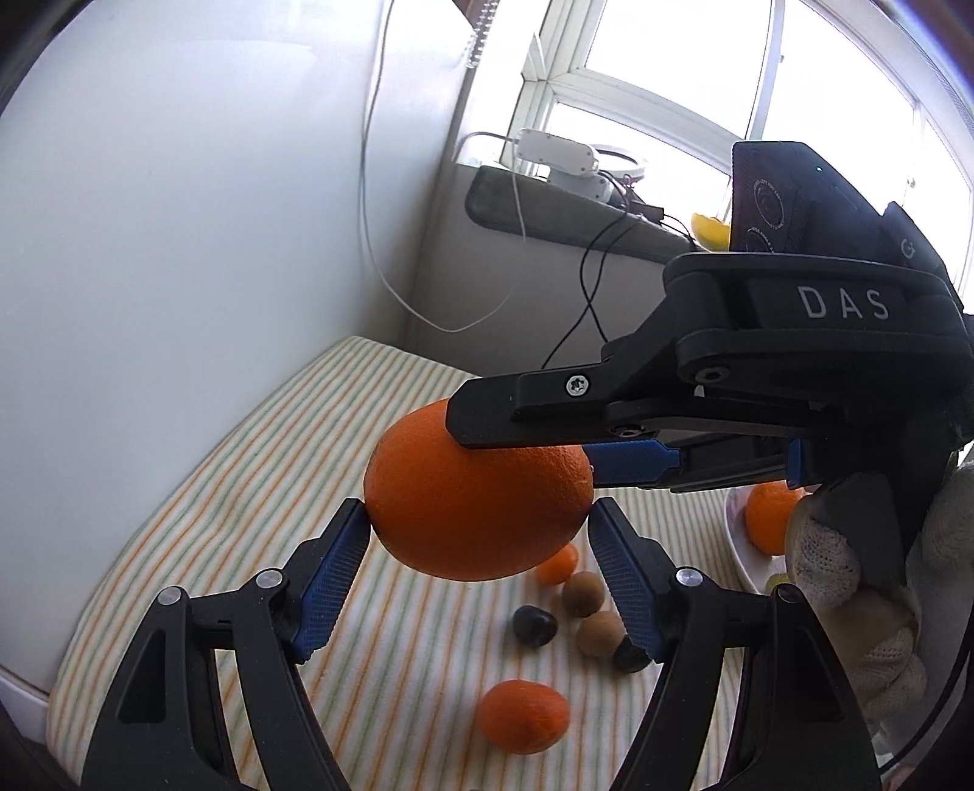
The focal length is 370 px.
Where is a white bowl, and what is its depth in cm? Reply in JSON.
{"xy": [752, 564], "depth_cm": 20.2}
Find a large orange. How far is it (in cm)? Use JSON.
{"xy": [455, 512], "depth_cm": 9.7}
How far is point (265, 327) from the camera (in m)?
0.231
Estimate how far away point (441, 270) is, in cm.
52.2
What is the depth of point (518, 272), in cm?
49.8
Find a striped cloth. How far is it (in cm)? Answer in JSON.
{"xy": [417, 647], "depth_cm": 14.6}
